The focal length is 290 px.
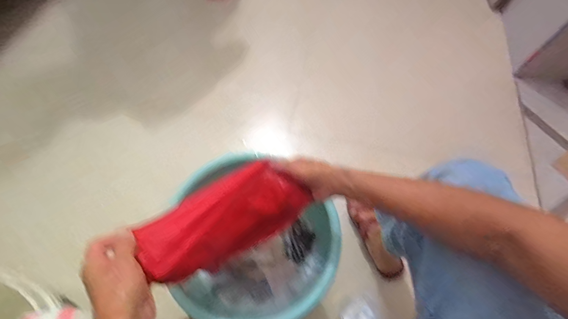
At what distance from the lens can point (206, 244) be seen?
1.249ft

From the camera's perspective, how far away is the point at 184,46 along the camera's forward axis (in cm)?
115.3

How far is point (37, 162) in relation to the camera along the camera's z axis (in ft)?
3.049

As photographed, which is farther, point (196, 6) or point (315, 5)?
point (196, 6)

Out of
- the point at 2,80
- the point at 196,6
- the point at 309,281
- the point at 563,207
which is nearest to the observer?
the point at 309,281

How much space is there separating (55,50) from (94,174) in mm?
517

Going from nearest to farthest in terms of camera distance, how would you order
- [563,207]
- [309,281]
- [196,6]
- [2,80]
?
[309,281] < [563,207] < [2,80] < [196,6]

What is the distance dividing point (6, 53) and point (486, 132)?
1.692 meters

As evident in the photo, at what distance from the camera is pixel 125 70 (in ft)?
3.687

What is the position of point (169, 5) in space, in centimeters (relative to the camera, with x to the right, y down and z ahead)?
(-48.4, -65.3, 122.7)

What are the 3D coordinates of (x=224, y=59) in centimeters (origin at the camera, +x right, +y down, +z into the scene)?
(-23.1, -39.1, 113.3)

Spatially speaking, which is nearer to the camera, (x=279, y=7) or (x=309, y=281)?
(x=309, y=281)

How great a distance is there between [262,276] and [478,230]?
1.441 feet

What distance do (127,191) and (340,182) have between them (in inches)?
32.16

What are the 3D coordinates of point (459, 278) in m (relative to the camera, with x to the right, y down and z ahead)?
(0.236, 0.159, 0.387)

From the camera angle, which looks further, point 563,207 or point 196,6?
point 196,6

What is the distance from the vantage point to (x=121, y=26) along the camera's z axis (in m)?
1.175

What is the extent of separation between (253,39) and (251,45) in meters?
0.022

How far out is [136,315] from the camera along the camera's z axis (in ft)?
0.909

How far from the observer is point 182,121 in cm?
111.2

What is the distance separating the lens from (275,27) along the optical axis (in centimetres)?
112.0

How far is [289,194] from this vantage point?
0.469 m

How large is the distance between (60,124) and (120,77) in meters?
0.266
